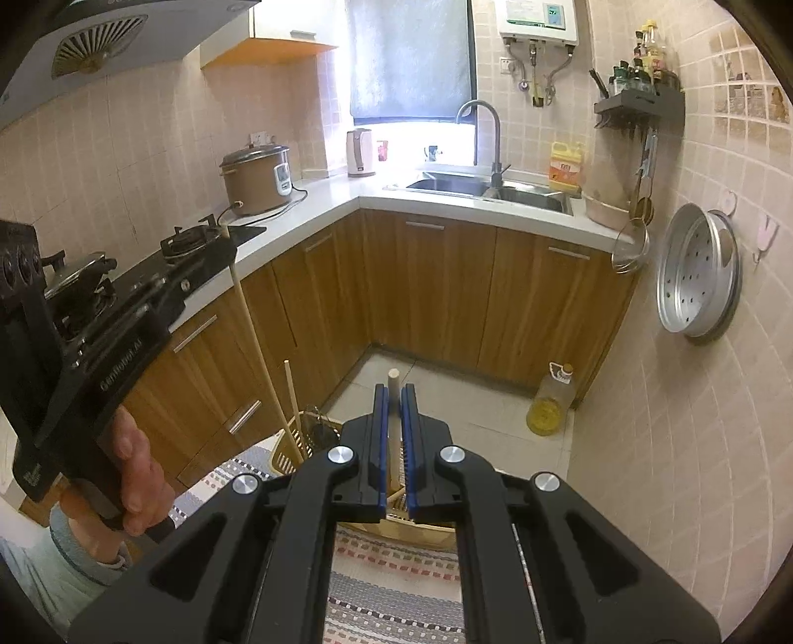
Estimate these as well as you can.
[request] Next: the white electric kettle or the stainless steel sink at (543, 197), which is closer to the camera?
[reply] the stainless steel sink
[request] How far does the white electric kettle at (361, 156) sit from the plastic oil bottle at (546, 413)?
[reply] ~140.9 cm
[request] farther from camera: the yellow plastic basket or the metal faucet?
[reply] the metal faucet
